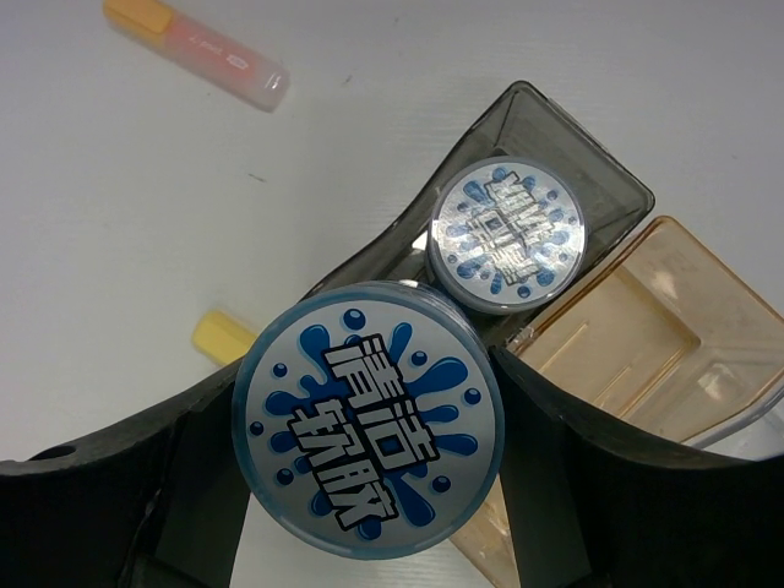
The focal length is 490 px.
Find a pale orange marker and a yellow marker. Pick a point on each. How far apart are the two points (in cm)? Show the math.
Pale orange marker: pixel (184, 39), depth ≈ 27.0 cm
Yellow marker: pixel (218, 337), depth ≈ 25.3 cm
Difference in the image plane ≈ 16.8 cm
Depth difference = 27.0 − 25.3 = 1.7 cm
Total distance = √(difference in the image plane² + depth difference²) = √(16.8² + 1.7²) = 16.9 cm
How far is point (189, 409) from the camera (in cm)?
9.2
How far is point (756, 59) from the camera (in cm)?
26.6
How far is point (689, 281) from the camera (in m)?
0.211
